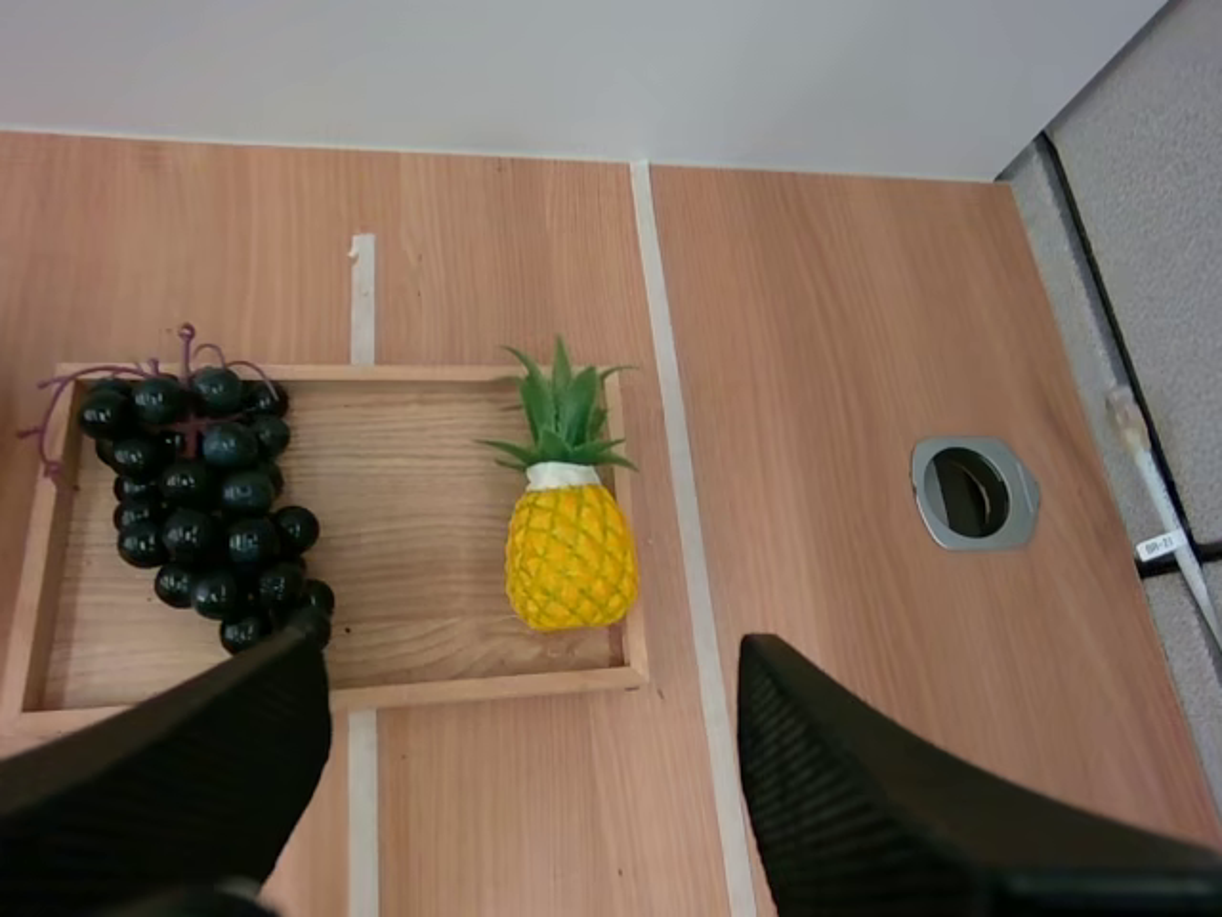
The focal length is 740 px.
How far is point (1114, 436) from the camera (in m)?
0.450
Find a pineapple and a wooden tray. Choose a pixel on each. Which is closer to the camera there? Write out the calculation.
Pineapple: at (569, 554), depth ≈ 30.5 cm
Wooden tray: at (413, 501), depth ≈ 35.6 cm
Comparison: 30.5 < 35.6
Closer: pineapple
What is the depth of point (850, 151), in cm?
46.8
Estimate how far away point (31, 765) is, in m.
0.070
